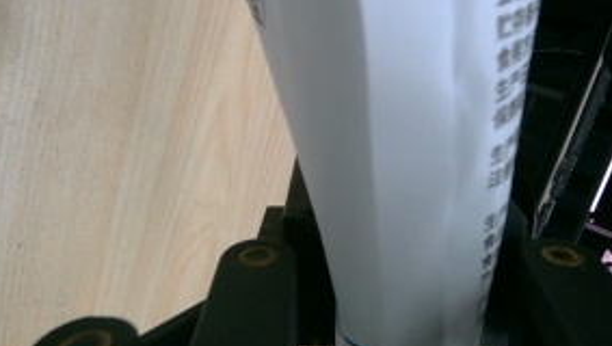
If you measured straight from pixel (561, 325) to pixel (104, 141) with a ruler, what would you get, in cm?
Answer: 20
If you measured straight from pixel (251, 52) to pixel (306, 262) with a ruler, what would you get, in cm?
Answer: 20
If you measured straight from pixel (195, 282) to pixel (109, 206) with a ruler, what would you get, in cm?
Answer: 9
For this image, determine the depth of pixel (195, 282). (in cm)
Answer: 30
